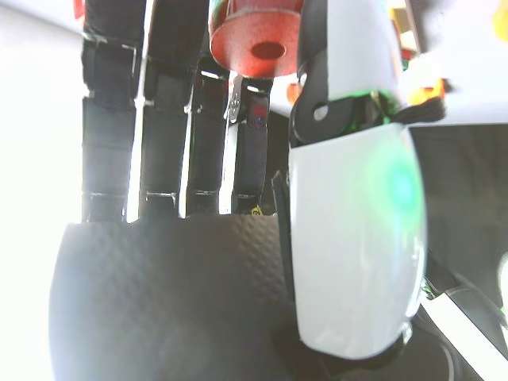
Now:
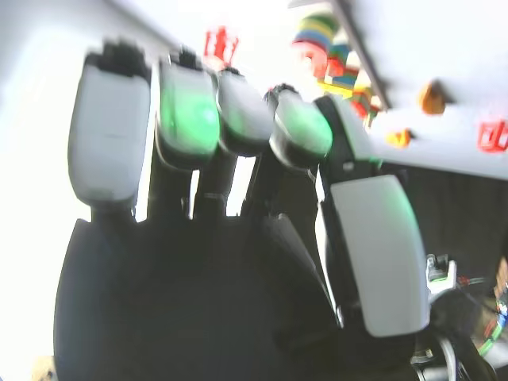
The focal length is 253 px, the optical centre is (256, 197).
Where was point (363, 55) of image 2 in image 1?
out of view
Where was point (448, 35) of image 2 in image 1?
out of view
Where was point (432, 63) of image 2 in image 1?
out of view
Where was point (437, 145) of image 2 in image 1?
[485, 91]
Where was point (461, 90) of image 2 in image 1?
out of view
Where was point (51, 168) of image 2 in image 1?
out of view
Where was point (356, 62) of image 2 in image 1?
out of view
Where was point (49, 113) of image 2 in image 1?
out of view
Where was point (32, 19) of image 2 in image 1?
out of view
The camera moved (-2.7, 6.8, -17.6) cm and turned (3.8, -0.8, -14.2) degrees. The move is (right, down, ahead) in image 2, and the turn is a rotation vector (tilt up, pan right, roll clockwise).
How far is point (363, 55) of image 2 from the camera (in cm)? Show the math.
Match in image 1: out of view, so can't triangulate
Estimated depth ≈ 31.0 cm
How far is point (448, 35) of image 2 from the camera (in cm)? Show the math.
Match in image 1: out of view, so can't triangulate
Estimated depth ≈ 24.0 cm
